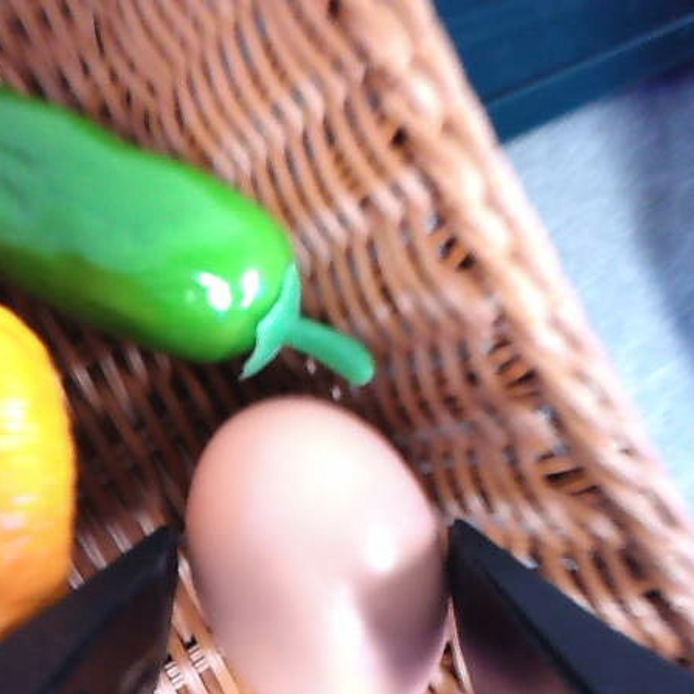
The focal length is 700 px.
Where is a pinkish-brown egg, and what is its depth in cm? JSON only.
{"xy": [319, 555], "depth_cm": 10.5}
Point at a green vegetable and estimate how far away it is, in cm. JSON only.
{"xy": [107, 229], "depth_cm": 11.0}
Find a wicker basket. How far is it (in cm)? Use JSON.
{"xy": [331, 107], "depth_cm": 11.7}
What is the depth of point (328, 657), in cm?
10.3
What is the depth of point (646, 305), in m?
0.197
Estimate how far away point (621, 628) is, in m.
0.127
